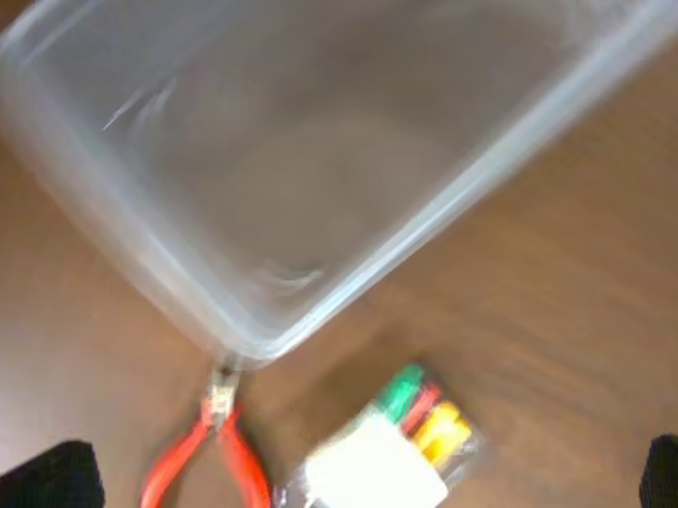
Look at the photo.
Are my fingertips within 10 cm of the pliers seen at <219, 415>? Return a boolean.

False

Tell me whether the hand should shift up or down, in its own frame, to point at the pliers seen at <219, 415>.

Down

